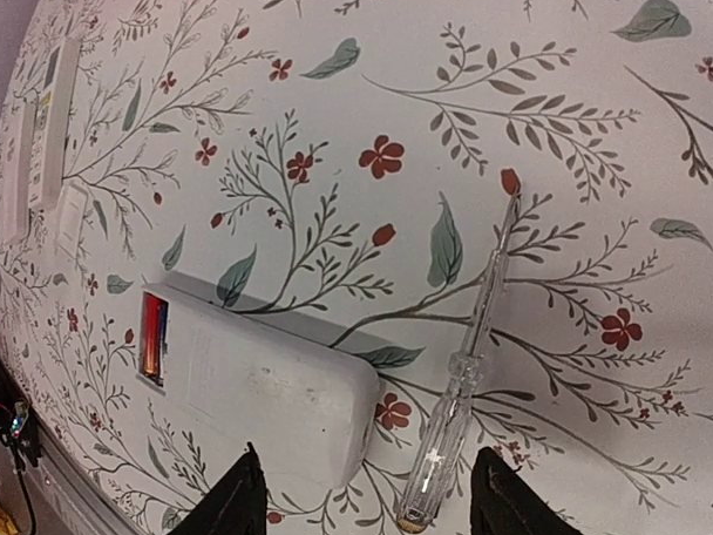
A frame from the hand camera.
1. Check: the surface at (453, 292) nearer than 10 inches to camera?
Yes.
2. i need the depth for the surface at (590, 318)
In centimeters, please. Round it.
12 centimeters.
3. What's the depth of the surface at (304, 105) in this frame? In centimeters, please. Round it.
16 centimeters.
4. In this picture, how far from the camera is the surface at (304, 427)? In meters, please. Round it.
0.14 meters.
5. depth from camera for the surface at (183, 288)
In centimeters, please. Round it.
19 centimeters.
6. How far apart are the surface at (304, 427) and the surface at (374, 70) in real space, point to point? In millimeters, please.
139 millimeters.
